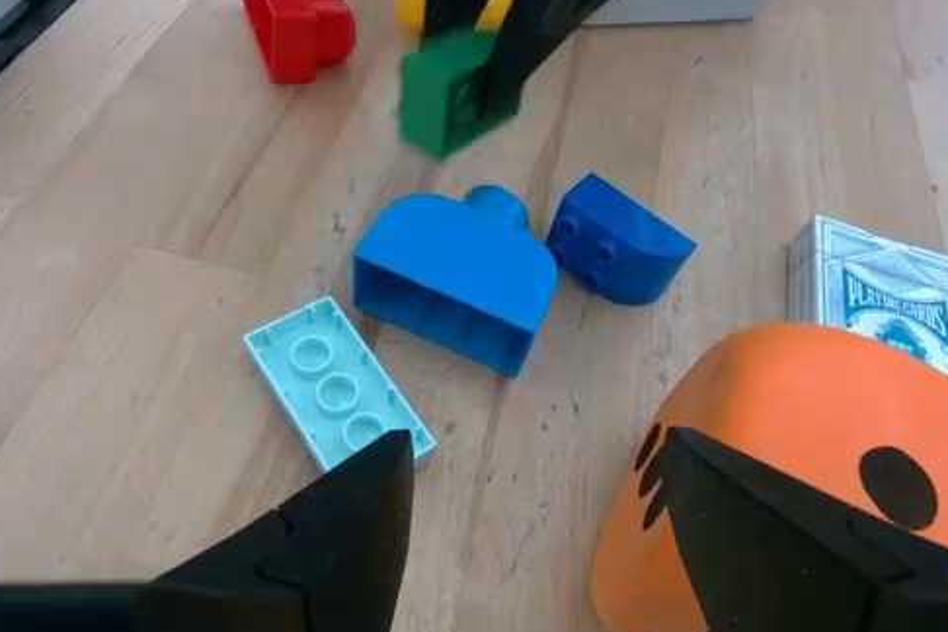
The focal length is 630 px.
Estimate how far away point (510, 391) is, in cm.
21.8
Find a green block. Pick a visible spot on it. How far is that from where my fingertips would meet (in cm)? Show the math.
Where the fingertips would meet: at (535, 451), depth ≈ 10.9 cm
Green block: at (443, 119), depth ≈ 20.4 cm
Ahead = object depth − fingertip depth = 20.4 − 10.9 = 9.5 cm
Right of the fingertips ≈ -2.1 cm
Down from the fingertips ≈ -9.1 cm
Straight-line distance = √(ahead² + right² + down²) = √(9.5² + (-2.1)² + (-9.1)²) = 13.3 cm
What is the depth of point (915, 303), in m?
0.244
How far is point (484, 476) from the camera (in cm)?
20.1
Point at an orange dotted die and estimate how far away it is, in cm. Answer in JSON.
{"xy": [804, 393], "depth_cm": 14.0}
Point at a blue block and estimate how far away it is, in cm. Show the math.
Location: (336, 391)
Opposite edges: (295, 424), (379, 363)
Apparent size = √((379 − 295)² + (424 − 363)²) = 104 px
Real size ≈ 3.2 cm
Distance from the camera = focal length × real size ÷ apparent size = 630 × 3.2 ÷ 104 = 19.4 cm
